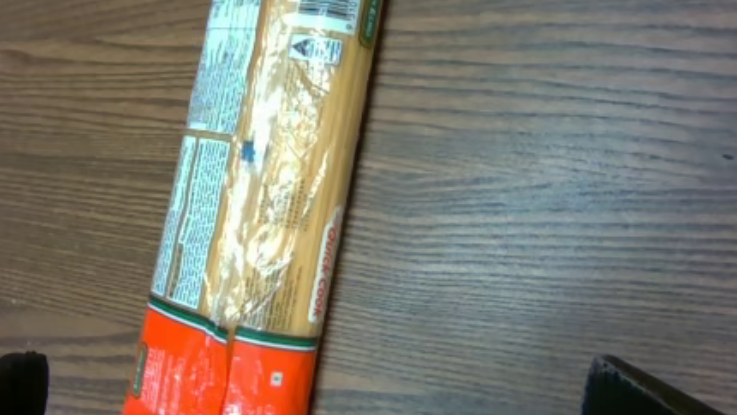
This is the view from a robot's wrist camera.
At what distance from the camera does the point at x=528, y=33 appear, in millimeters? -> 244 mm.
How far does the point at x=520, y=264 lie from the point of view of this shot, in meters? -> 0.236 m.
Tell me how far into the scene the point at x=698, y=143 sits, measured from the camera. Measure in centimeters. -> 22.2 cm.
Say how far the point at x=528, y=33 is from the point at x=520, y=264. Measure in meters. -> 0.099 m.
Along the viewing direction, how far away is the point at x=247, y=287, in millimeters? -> 234 mm.
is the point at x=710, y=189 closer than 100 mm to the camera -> No.
